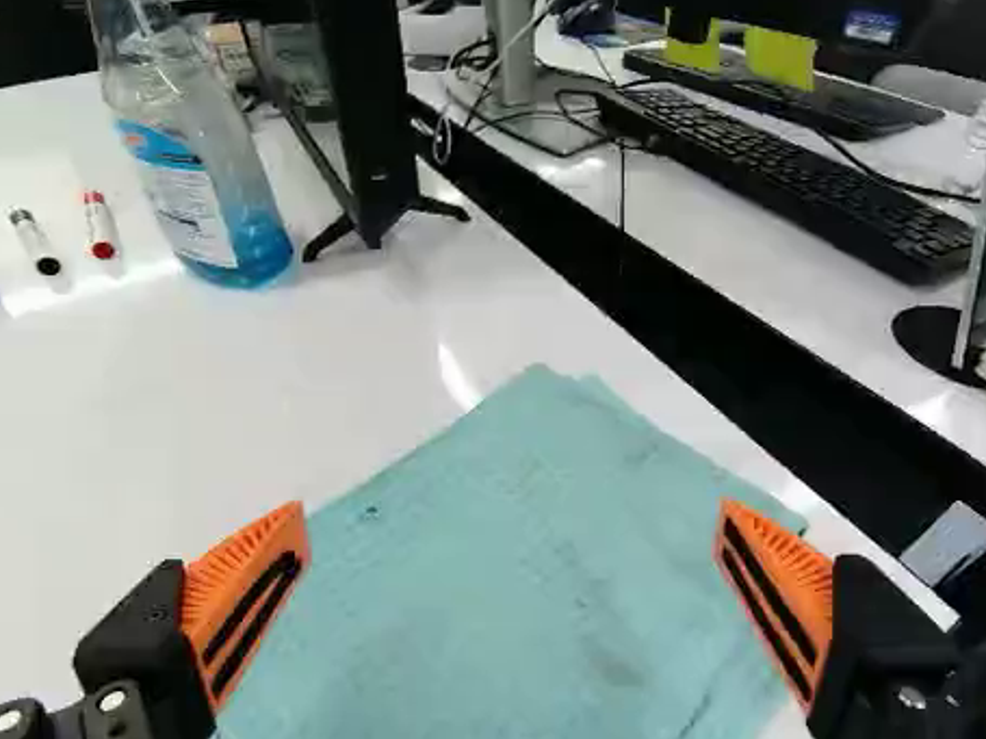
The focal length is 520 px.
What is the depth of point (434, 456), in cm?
28.0
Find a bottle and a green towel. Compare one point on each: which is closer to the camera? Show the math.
Bottle: pixel (185, 131), depth ≈ 33.5 cm
Green towel: pixel (508, 692), depth ≈ 19.7 cm
Comparison: 19.7 < 33.5
Answer: green towel
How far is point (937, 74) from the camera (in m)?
0.940
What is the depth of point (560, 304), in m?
0.400
